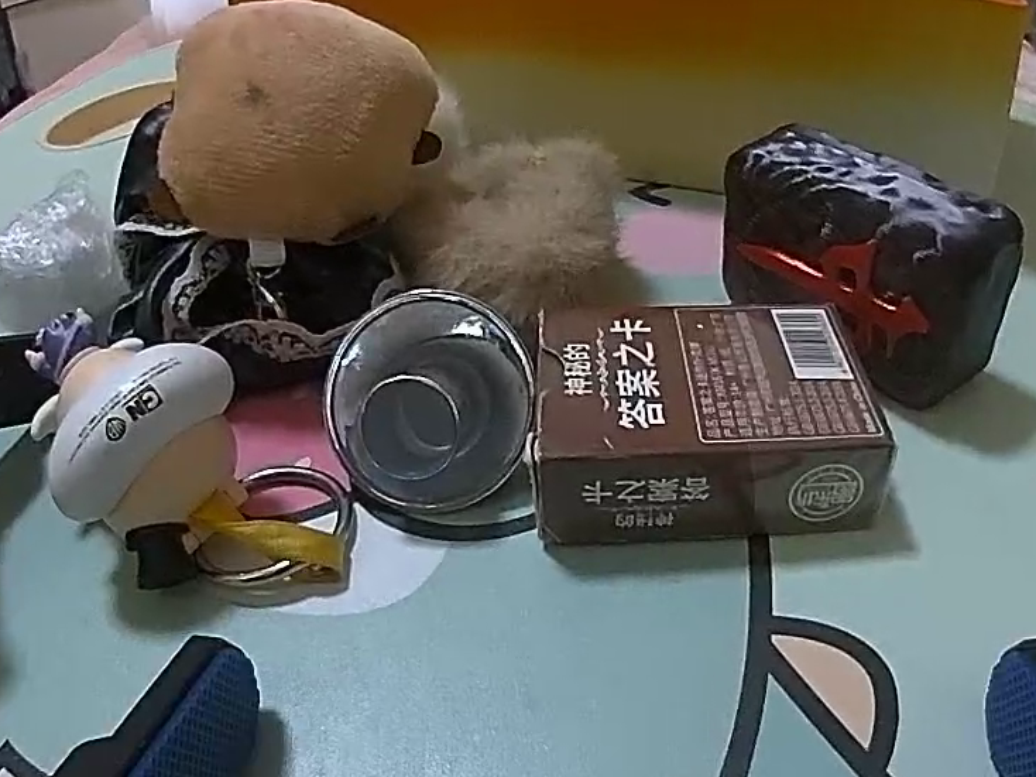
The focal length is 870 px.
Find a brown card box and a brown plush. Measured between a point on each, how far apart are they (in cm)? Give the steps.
Brown card box: at (720, 420), depth ≈ 13.1 cm
Brown plush: at (305, 108), depth ≈ 14.3 cm
Gap across the image ≈ 9.0 cm
Depth gap = 14.3 - 13.1 = 1.2 cm
Straight-line distance = sqrt(gap across the image^2 + depth gap^2) = sqrt(9.0^2 + 1.2^2) = 9.1 cm
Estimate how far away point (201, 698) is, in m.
0.092
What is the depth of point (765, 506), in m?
0.134
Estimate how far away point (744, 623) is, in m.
0.126
